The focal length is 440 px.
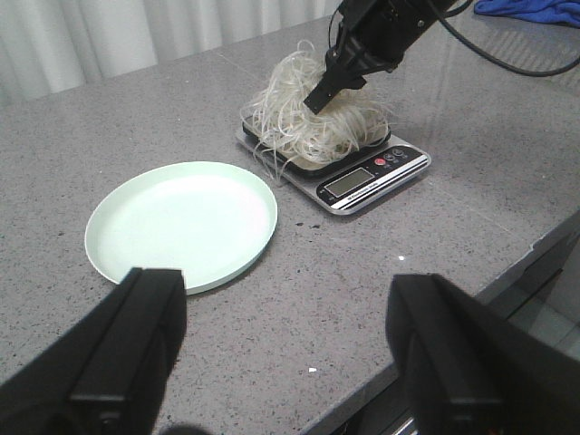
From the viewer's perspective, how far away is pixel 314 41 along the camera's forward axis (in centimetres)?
83.9

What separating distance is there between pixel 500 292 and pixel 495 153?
19.8 cm

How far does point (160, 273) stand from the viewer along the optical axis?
0.346 ft

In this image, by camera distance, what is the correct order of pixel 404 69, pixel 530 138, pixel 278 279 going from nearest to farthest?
1. pixel 278 279
2. pixel 530 138
3. pixel 404 69

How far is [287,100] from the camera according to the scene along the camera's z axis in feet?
1.571

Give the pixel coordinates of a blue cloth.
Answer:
(535, 10)

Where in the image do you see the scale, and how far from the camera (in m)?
(367, 181), 0.467 m

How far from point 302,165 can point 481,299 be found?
0.213 meters

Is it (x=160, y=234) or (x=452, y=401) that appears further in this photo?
(x=160, y=234)

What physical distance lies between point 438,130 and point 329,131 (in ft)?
0.632

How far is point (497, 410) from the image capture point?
7.5 centimetres

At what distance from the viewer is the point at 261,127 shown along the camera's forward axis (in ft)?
1.725

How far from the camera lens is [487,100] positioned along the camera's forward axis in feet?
2.089

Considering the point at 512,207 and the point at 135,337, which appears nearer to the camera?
the point at 135,337

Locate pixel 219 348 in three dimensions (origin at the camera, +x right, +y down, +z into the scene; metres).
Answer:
(-0.055, 0.117, 0.346)

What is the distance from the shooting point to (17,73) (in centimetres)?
69.1

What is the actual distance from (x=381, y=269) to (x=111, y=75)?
592mm

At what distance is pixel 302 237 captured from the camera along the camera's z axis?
0.435 metres

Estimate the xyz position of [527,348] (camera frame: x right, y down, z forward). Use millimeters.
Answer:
(41, 26, 77)
